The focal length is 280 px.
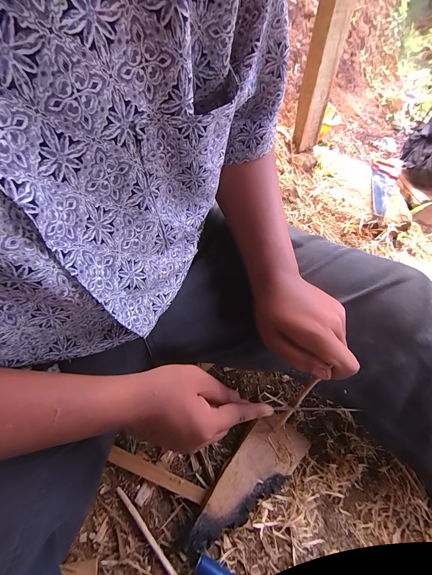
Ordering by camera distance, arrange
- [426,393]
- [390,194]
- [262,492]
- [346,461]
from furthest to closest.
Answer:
[390,194], [346,461], [262,492], [426,393]

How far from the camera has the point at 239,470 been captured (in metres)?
0.396

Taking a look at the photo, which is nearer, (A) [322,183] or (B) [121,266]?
(B) [121,266]

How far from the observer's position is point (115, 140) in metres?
0.189

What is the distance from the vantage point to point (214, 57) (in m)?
0.208

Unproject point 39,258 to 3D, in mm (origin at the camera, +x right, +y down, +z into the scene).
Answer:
(-114, -19, 180)

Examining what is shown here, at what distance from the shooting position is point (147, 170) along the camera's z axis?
218 millimetres

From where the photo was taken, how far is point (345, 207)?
2.971 ft

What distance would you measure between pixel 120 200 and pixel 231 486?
0.392 meters

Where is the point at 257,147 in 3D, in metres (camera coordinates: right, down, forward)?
(0.045, -0.155, 0.307)

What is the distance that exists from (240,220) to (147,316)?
160 millimetres

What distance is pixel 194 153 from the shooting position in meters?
0.224

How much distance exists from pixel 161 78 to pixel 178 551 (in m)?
0.510

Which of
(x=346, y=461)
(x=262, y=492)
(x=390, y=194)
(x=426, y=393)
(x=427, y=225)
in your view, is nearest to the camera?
(x=426, y=393)

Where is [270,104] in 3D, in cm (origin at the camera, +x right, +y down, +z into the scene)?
(5.7, -19.0, 28.8)

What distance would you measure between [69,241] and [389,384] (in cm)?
40.1

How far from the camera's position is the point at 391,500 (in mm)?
418

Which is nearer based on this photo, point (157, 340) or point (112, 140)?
point (112, 140)

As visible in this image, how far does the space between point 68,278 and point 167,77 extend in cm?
15.2

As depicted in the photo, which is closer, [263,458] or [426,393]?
[426,393]

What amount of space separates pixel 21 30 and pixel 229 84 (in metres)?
0.150

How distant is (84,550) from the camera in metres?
0.351

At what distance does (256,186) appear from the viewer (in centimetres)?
32.3
